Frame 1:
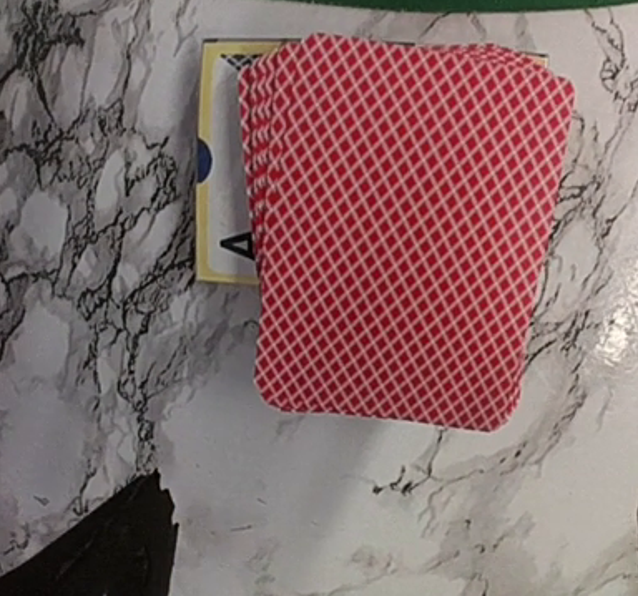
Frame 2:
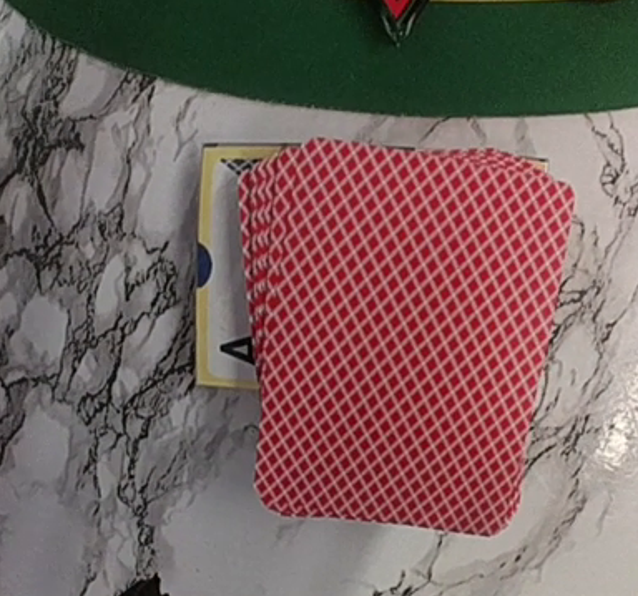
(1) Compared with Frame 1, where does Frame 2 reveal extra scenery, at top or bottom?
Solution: top
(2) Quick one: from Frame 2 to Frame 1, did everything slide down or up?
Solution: up
